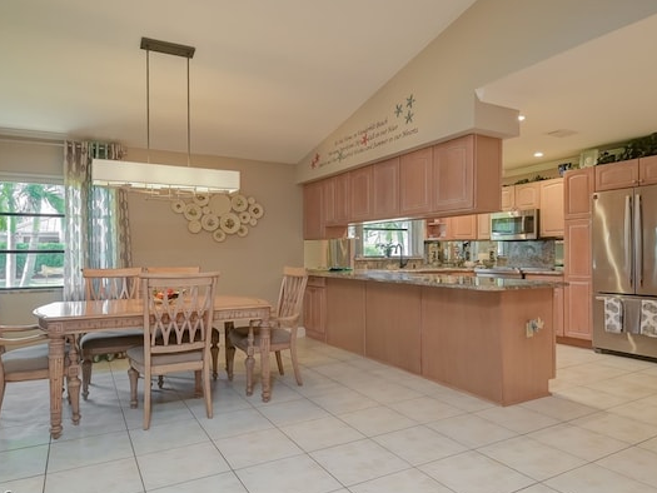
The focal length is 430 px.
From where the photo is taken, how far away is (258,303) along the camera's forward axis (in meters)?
3.50

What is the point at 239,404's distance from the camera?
335 cm

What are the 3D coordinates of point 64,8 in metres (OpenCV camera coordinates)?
(-1.84, -1.66, 3.01)

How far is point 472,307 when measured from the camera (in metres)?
3.54

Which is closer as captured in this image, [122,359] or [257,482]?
[257,482]

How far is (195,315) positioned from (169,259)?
253cm

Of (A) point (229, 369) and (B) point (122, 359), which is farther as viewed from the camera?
(B) point (122, 359)

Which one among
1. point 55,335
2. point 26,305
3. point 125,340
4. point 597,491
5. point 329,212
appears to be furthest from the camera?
point 329,212

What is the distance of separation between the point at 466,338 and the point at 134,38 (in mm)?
3571

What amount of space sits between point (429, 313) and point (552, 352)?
1.04m

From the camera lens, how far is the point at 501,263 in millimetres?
6692

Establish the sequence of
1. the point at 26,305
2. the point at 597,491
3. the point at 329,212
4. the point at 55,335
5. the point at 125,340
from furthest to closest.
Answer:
the point at 329,212, the point at 26,305, the point at 125,340, the point at 55,335, the point at 597,491

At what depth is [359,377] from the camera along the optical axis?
13.4 feet

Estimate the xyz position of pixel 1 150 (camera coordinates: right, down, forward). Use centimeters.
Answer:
(-347, -102, 461)

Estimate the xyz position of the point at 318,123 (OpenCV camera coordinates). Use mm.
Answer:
(-119, -1473, 5175)

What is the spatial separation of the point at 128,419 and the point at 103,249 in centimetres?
246

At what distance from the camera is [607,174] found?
16.1 ft

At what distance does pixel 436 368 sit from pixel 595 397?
4.08 ft

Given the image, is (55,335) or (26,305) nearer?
(55,335)

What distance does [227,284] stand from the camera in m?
5.73

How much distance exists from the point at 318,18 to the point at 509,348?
2965mm

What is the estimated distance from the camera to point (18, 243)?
473 cm

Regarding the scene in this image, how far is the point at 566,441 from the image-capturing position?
105 inches
